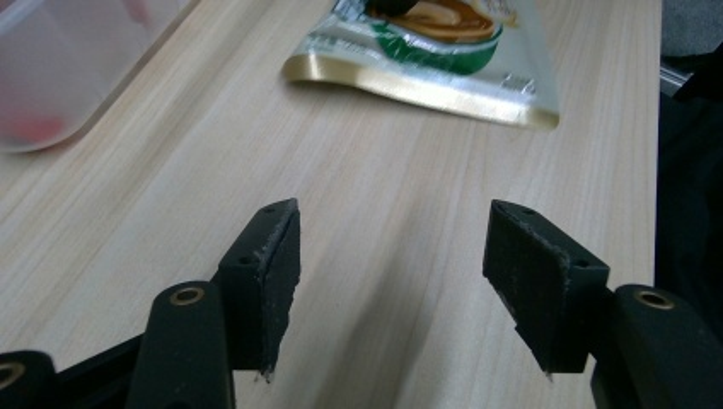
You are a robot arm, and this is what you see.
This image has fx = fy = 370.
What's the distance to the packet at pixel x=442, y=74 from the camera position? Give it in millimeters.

157 mm

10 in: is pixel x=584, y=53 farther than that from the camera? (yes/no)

No

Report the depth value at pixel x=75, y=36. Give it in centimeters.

10.9 cm

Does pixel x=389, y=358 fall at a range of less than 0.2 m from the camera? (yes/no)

Yes

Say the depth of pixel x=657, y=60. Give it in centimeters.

19.7 cm

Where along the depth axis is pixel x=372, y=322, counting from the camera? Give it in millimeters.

123 mm

